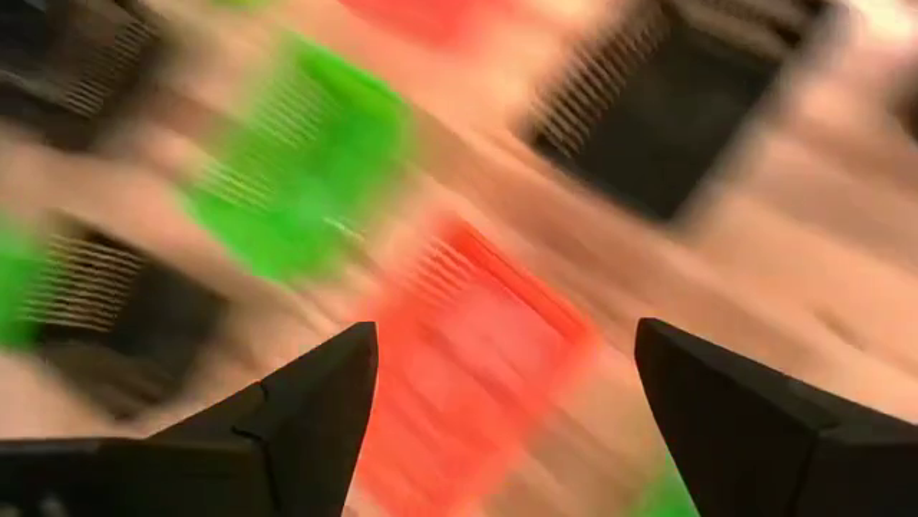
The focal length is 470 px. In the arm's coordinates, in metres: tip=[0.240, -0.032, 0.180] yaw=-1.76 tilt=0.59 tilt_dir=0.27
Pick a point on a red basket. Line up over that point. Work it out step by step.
Red basket: at (474, 338)
Going straight down, the gripper lands at: (572, 336)
Gap right in the picture ≈ -0.065 m
Gap up in the picture ≈ -0.002 m
Picture right, in the arm's axes = (cos(yaw), sin(yaw)) = (cos(-1.76), sin(-1.76)) = (-0.188, -0.982)
Picture up, in the arm's axes = (-sin(yaw), cos(yaw)) = (0.982, -0.188)
Move = gap right × picture right + gap up × picture up = -0.065 × (-0.188, -0.982) + (-0.002) × (0.982, -0.188) = (0.010, 0.064) m
New position = tip + move = (0.240, -0.032) + (0.010, 0.064) = (0.250, 0.032) m
Distance to move = √(0.010² + 0.064²) = 0.065 m
Lined up already (within 0.02 m)? 0.065 ≥ 0.02, so no
